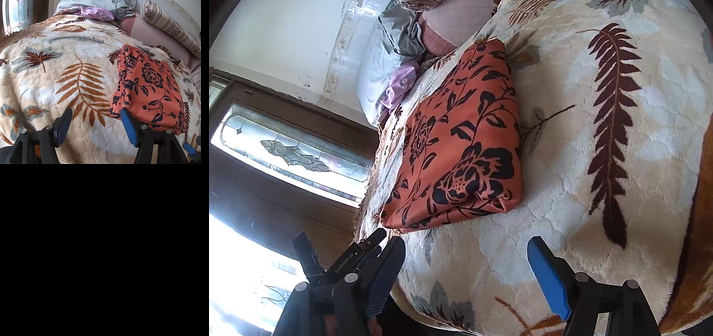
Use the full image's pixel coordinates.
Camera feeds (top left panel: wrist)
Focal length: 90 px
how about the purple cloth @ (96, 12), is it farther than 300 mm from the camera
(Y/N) Y
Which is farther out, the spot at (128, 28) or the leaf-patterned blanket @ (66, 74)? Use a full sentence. Comparing how far the spot at (128, 28) and the leaf-patterned blanket @ (66, 74) are from the camera, the farther is the spot at (128, 28).
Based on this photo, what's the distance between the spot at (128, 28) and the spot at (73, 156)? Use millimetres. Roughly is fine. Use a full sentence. The spot at (73, 156) lies at a distance from the spot at (128, 28) of about 723 mm.
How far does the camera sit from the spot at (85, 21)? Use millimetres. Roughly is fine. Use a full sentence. Seen from the camera, the spot at (85, 21) lies at a depth of 503 mm.
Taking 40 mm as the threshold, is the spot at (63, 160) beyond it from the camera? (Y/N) Y
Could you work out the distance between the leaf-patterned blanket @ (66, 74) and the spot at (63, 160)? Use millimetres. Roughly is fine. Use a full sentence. Taking depth into account, the leaf-patterned blanket @ (66, 74) and the spot at (63, 160) are 169 mm apart.
